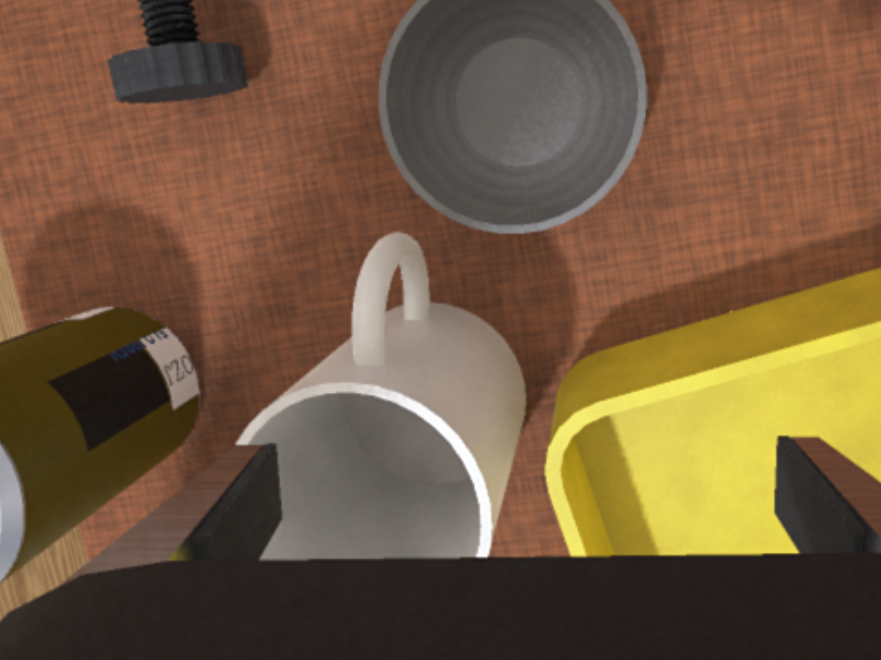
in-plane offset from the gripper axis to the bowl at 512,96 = Left: 4 mm, then up: 62 mm.
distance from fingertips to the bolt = 236 mm.
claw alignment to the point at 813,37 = Right: 110 mm, then up: 84 mm.
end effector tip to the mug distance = 217 mm.
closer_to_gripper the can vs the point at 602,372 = The point at 602,372.
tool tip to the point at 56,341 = 234 mm.
